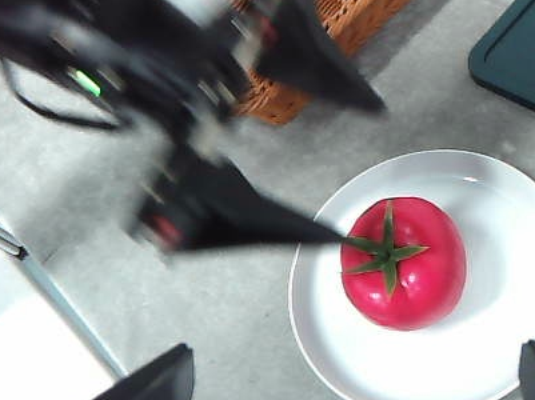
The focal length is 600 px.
Operator: Because of the plate at column 442, row 371, which side of the frame is the risky lane, right or left?
Robot: right
Operator: If the camera had to face away from the tomato at column 403, row 259, which way would it rotate, left or right?
Robot: left
Operator: With x increasing rightward, is the step dx from the wicker basket at column 352, row 11 to the image centre positive?
Robot: no
Operator: Ignoring the half of the frame that the tomato at column 403, row 259 is in, which half remains to look at, right or left?
Robot: left
Operator: Cropping away the half of the image without the part of the plate at column 442, row 371, which half would be kept, left or right?
Robot: right
